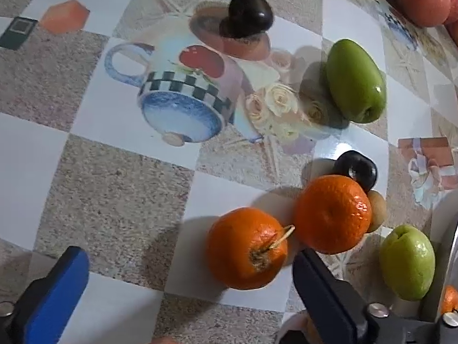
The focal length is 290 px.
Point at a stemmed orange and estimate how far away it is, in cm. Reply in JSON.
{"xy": [247, 247], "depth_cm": 11.0}
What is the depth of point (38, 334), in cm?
6.4
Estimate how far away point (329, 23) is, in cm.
18.5
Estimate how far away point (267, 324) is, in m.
0.135
